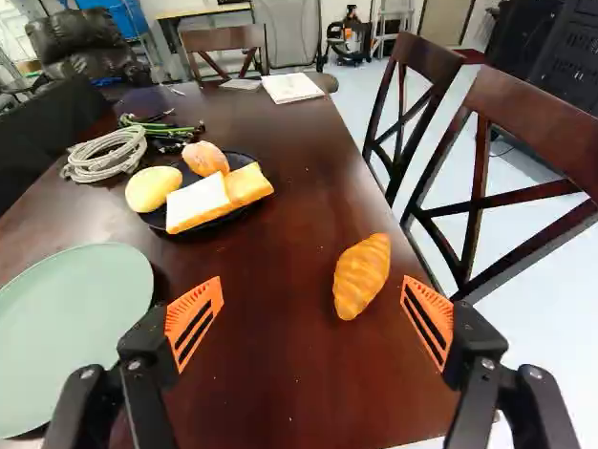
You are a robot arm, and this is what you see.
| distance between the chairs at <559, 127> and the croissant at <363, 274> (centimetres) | 42.4 |
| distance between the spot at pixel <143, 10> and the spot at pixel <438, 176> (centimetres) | 382.5 |
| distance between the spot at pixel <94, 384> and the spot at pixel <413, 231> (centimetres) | 141.5 |
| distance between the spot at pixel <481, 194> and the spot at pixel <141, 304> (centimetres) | 70.2 |
